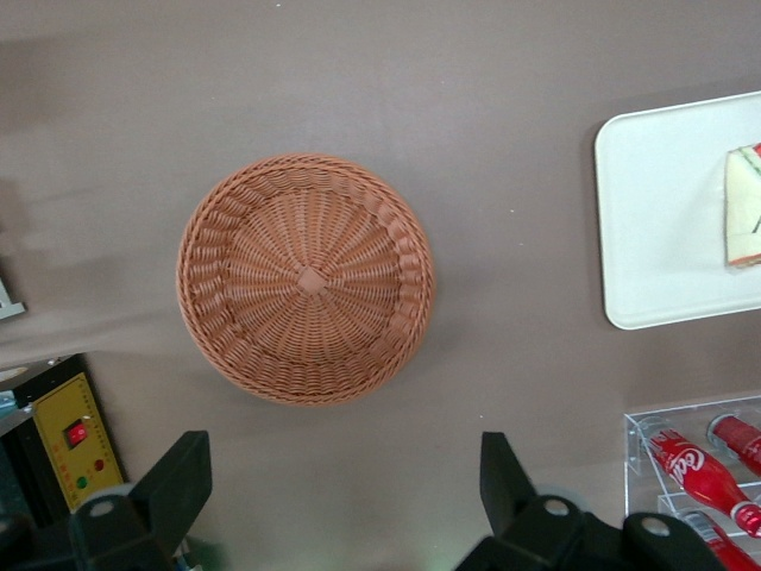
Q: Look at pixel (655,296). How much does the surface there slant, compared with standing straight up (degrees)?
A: 90
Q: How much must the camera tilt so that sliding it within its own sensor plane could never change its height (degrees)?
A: 12
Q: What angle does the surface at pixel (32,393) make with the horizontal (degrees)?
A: 86
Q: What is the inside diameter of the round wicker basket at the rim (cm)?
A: 27
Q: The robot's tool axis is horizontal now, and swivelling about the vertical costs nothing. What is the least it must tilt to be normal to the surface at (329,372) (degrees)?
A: 36
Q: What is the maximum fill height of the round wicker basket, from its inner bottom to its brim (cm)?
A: 4
